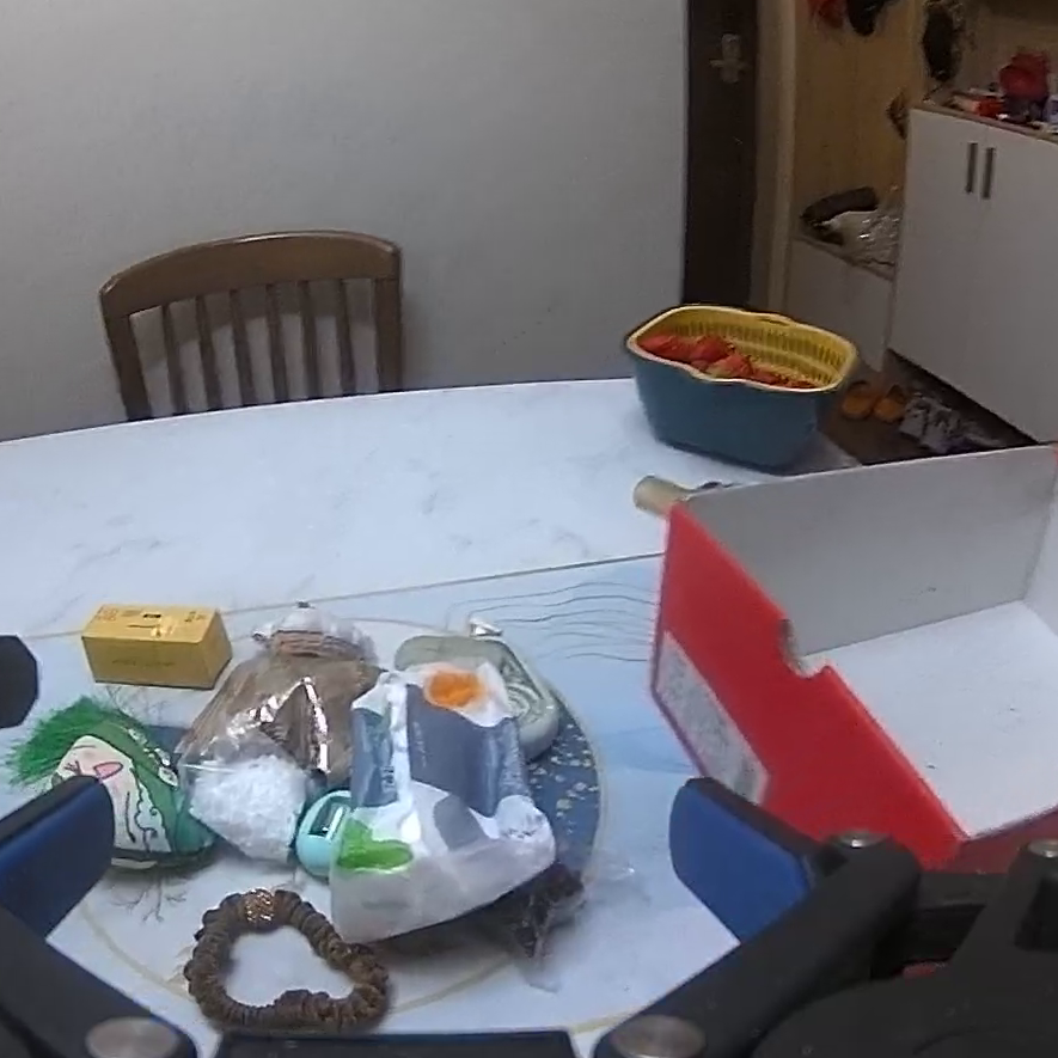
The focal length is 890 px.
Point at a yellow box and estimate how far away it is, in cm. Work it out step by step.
Position in the image: (134, 644)
Opposite edges: (81, 640), (230, 650)
Span in pixels = sqrt((230 - 81)^2 + (650 - 640)^2) = 149 px
Real span ≈ 8.1 cm
Depth = focal length * real span / span in pixels = 890 * 8.1 / 149 = 48.4 cm
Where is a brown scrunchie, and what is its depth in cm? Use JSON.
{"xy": [294, 1010], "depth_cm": 29.6}
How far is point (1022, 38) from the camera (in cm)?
181.1
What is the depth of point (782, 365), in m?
0.698
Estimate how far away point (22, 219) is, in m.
1.225
